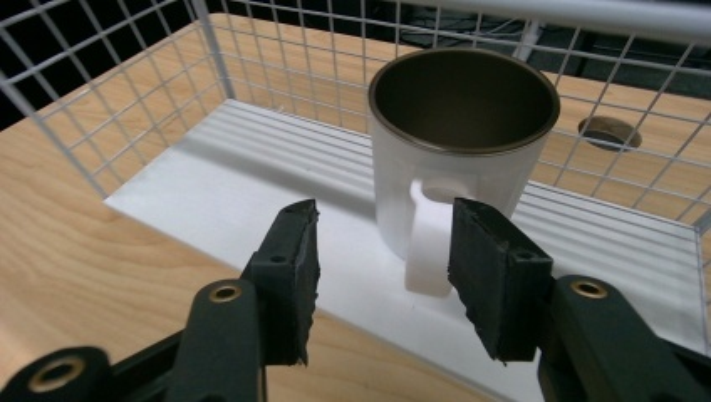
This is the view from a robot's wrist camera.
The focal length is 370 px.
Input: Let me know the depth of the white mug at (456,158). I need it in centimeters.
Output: 14.2 centimeters
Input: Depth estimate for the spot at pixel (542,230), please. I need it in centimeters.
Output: 23.7 centimeters
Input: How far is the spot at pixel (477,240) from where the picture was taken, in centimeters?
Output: 8.5 centimeters
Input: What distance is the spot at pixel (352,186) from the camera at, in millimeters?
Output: 271 millimeters
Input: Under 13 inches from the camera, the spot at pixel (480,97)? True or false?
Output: True
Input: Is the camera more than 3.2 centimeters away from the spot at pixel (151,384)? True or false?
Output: True
